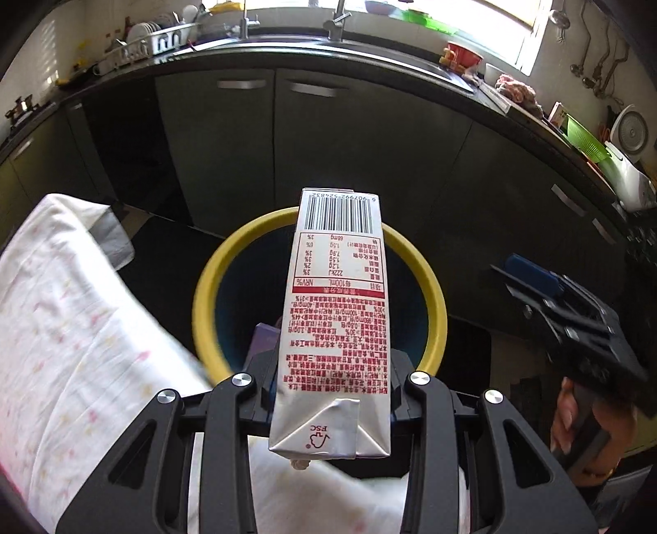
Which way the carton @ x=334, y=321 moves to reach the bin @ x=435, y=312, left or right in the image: right.
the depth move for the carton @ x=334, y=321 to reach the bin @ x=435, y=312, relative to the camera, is farther
